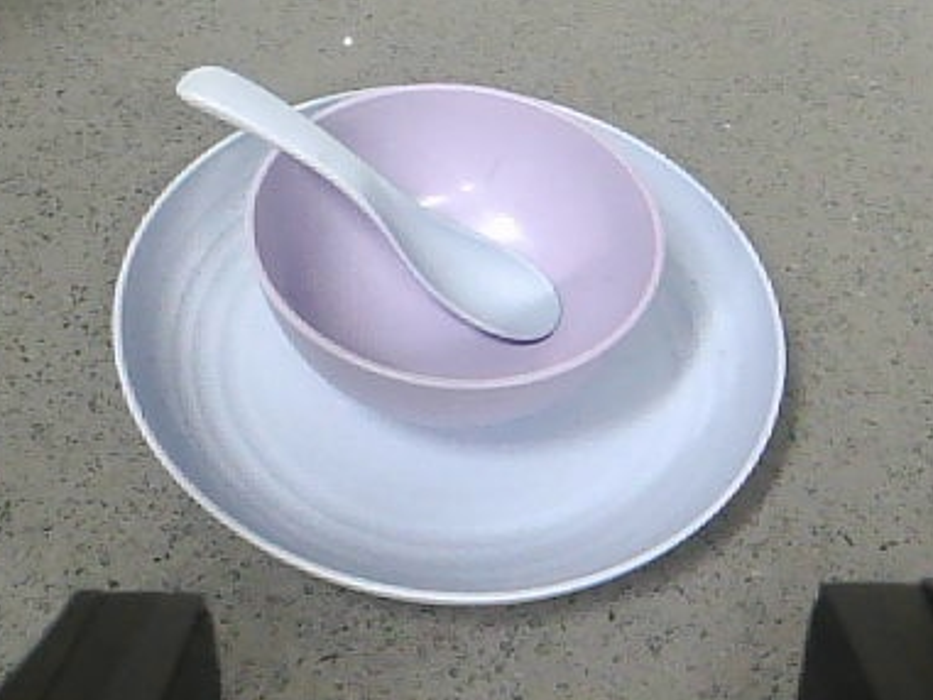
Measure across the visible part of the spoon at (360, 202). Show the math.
Physical span ≈ 14.9 cm
Edge pixels: (180, 84), (555, 329)
Apparent span = √((555 - 180)² + (329 - 84)²) = 448 px
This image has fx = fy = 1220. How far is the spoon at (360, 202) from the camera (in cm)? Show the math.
Depth = focal length × physical span / apparent span = 1220 × 14.9 / 448 = 40.6 cm
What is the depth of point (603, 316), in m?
0.41
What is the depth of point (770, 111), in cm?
54.8
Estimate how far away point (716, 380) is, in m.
0.42
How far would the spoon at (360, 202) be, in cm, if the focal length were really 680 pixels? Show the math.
Depth = focal length × physical span / apparent span = 680 × 14.9 / 448 = 22.6 cm
